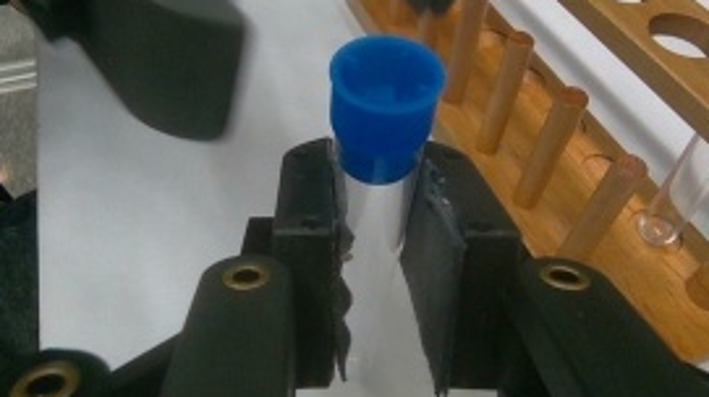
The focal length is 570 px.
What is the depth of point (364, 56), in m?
0.07
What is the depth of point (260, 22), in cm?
32.6
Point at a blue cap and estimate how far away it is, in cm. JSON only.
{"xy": [388, 71], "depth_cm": 6.9}
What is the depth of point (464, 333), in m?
0.08
